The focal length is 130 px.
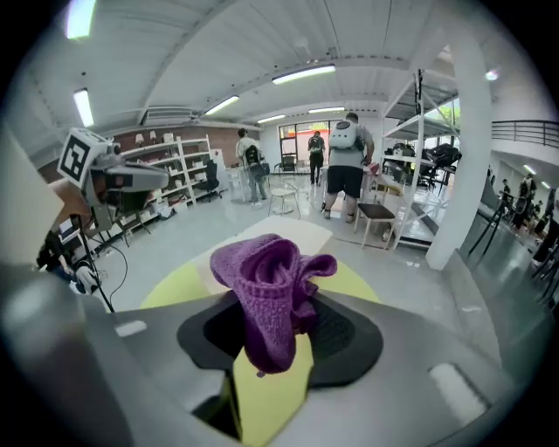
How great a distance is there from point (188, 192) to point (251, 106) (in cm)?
345.7

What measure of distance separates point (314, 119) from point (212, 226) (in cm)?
591.7

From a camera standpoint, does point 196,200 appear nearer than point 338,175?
No

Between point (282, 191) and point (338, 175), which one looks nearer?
point (338, 175)

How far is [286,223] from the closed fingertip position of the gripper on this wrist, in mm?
320

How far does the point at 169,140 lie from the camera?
2.503 m

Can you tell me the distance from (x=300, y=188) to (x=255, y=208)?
1736 mm

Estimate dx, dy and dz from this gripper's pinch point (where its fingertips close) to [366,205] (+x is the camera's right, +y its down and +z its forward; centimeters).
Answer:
(106.3, -26.2, 131.2)

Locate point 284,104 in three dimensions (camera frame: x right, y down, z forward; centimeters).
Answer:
(16.3, -393.8, 348.4)

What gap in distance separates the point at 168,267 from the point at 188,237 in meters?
0.688

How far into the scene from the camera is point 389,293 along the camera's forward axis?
2.817 feet

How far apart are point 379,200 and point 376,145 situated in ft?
11.580

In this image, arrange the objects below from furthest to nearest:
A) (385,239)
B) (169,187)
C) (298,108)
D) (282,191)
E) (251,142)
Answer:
1. (298,108)
2. (169,187)
3. (251,142)
4. (282,191)
5. (385,239)

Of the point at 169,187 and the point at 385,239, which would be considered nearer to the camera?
the point at 385,239

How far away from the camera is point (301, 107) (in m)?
3.658

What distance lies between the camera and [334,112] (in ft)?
14.206

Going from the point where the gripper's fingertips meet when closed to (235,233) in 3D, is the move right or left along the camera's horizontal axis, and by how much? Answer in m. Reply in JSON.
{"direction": "left", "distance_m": 0.670}

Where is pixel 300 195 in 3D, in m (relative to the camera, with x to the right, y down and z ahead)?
(0.534, -0.667, 3.200)

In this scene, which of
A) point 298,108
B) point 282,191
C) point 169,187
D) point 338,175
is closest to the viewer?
point 338,175

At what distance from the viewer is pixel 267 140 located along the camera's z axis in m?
5.647

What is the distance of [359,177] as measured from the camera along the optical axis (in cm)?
152.3

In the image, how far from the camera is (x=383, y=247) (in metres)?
1.334

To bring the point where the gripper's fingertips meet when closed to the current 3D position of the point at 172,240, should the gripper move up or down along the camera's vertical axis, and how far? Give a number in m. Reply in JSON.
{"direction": "down", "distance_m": 0.253}

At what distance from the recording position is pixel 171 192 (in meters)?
3.138

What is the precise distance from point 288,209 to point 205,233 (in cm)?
156.9

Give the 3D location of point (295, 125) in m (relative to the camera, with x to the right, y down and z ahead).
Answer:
(0.723, -4.341, 5.034)

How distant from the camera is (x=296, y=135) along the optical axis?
5.228 metres
